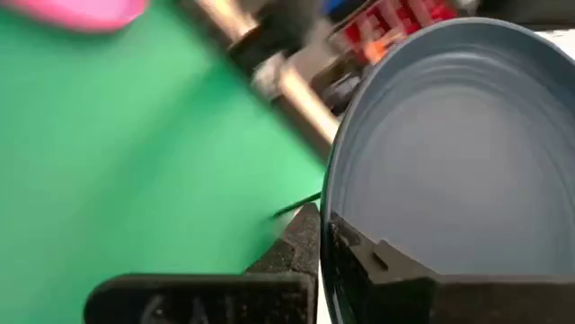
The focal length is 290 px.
The spot at (27,150) appears at a camera distance of 220 millimeters.
The distance of the spot at (162,119) from the spot at (241,137) is about 119 millimeters.
From where the picture was taken, the spot at (219,13) is about 489 millimeters away.
The depth of the spot at (216,67) exceeds that of the spot at (461,42) by 304 millimeters.
Of the spot at (412,183) and the spot at (241,137), the one with the larger depth is the spot at (241,137).
The range from the camera to the spot at (162,119) is 328 millimeters.
